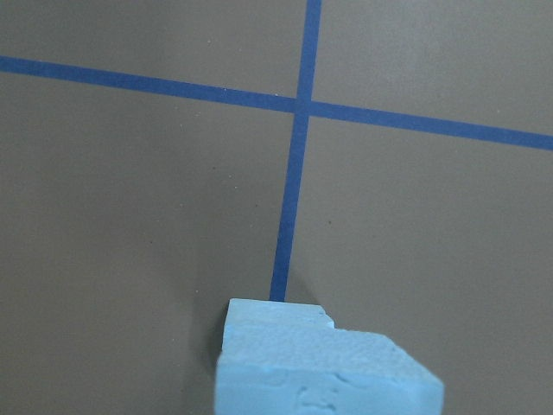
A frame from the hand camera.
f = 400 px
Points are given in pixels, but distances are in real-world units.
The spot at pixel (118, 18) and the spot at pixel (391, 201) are 21 cm apart.
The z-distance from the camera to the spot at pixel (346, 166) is 26 cm.
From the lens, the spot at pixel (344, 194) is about 26 cm away.
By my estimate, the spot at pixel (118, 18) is 25 cm from the camera.
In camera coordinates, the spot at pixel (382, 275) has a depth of 26 cm.
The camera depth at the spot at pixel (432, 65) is 26 cm.
